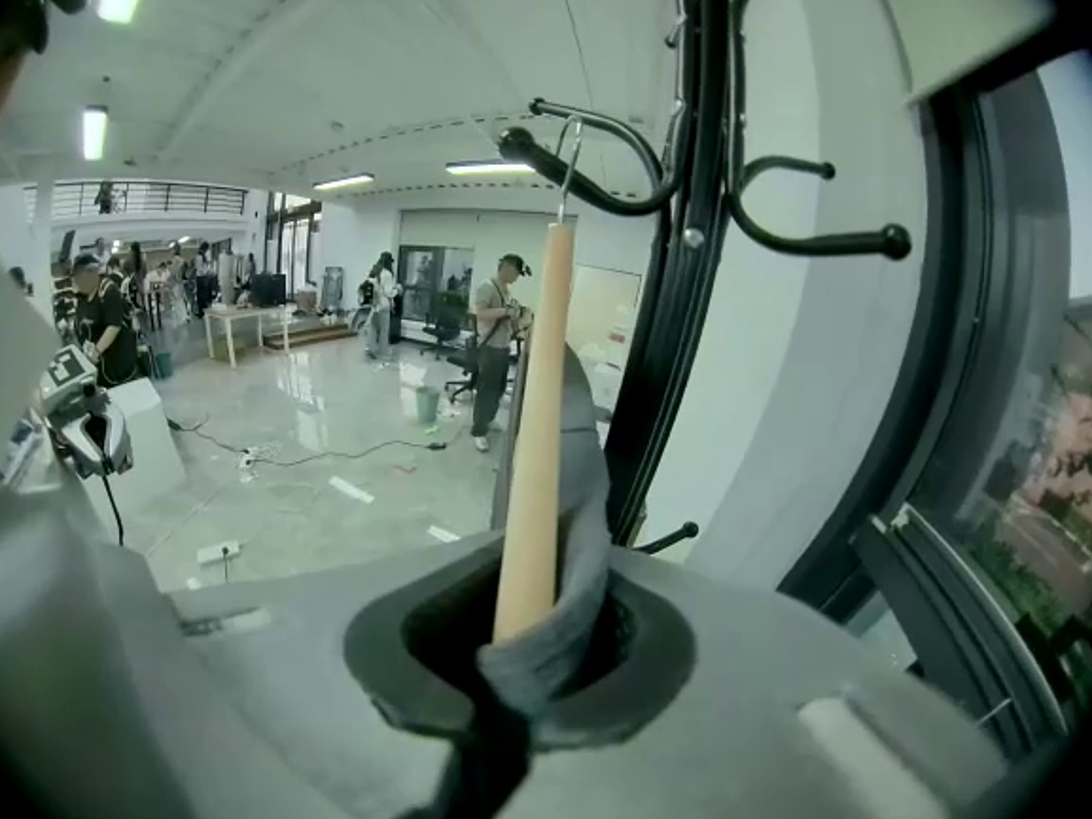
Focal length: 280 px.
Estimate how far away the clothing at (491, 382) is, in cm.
239.6
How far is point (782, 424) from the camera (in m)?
0.329
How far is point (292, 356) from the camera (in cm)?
346.8
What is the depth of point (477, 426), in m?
2.405
